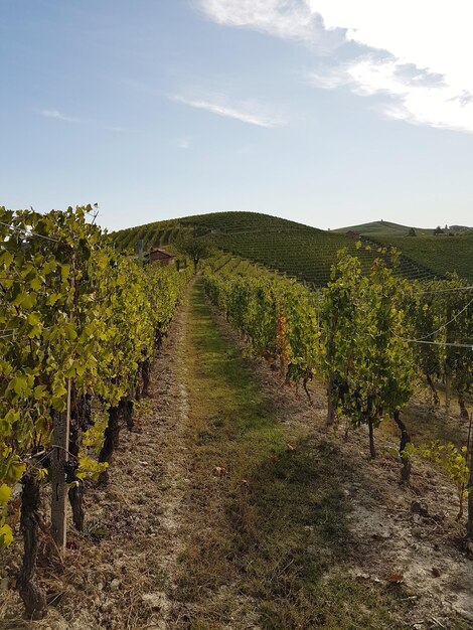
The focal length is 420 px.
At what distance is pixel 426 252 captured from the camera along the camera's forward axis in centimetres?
7412

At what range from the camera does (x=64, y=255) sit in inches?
173

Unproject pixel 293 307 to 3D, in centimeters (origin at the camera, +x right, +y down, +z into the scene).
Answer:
(164, -22, 1216)

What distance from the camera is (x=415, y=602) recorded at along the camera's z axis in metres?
4.36

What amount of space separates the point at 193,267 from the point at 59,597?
227ft

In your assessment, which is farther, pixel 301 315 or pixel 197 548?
pixel 301 315

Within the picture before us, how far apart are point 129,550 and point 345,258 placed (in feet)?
23.5

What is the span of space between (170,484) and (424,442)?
18.9 feet

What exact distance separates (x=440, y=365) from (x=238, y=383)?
6.12m

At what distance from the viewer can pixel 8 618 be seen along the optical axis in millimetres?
3865

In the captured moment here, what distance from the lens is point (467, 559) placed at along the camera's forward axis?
504 cm

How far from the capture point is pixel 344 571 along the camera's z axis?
15.9 ft

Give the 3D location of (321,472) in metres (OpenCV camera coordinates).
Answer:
(1.45, 2.68, 7.15)

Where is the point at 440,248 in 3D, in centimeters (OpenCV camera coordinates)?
(3710, -1218, 7656)

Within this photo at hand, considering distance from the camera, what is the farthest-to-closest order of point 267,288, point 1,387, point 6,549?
point 267,288 → point 6,549 → point 1,387

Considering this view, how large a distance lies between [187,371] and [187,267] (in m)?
56.4

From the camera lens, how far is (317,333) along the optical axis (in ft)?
34.5

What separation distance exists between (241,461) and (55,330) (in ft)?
15.5

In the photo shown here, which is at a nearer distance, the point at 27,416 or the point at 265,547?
the point at 27,416

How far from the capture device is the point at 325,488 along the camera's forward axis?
21.8 ft

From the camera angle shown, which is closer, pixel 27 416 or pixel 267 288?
pixel 27 416

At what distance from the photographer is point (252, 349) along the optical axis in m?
16.7

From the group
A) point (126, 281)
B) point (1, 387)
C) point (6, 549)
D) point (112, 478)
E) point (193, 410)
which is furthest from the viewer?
point (193, 410)
